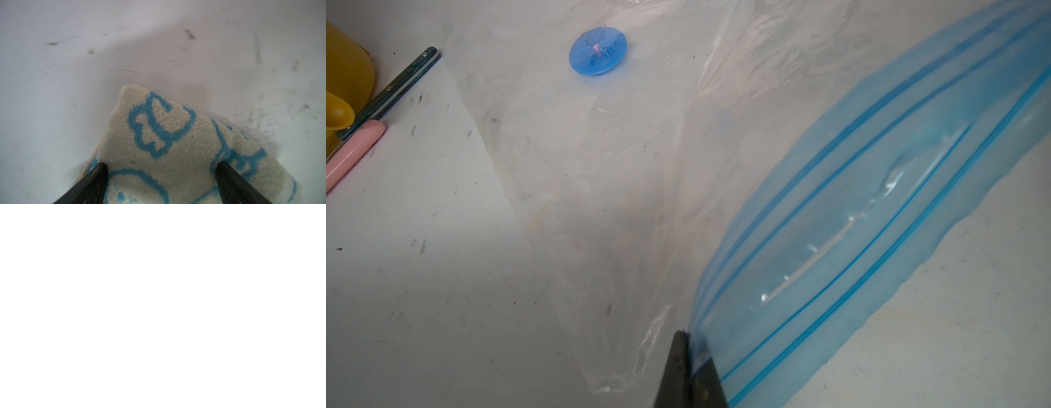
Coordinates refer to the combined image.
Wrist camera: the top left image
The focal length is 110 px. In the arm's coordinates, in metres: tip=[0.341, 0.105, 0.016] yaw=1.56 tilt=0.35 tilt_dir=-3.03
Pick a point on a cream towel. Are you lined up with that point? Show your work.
Cream towel: pixel (167, 141)
Where the gripper would land: (162, 161)
Gap right in the picture ≈ 0.004 m
Gap up in the picture ≈ 0.022 m
Picture right, in the arm's axes = (cos(yaw), sin(yaw)) = (cos(1.56), sin(1.56)) = (0.011, 1.000)
Picture up, in the arm's axes = (-sin(yaw), cos(yaw)) = (-1.000, 0.011)
Move = gap right * picture right + gap up * picture up = 0.004 * (0.011, 1.000) + 0.022 * (-1.000, 0.011) = (-0.022, 0.004) m
Target = tip + move = (0.341, 0.105) + (-0.022, 0.004) = (0.319, 0.109) m
Length of the move = sqrt((-0.022)^2 + 0.004^2) = 0.022 m
Lined up (within 0.02 m)? 0.022 >= 0.02, so no
